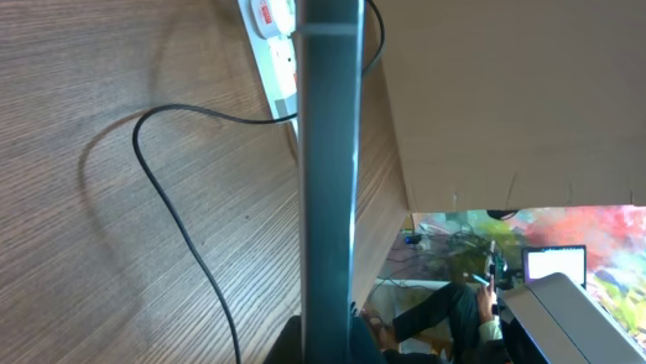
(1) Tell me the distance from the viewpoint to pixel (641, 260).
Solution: 2.09 m from the camera.
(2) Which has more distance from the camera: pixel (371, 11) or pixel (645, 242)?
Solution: Probably pixel (645, 242).
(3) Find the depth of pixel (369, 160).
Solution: Estimated at 0.75 m.
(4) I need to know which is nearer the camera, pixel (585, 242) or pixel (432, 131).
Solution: Pixel (432, 131).
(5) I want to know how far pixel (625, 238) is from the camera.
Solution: 2.09 m or so.
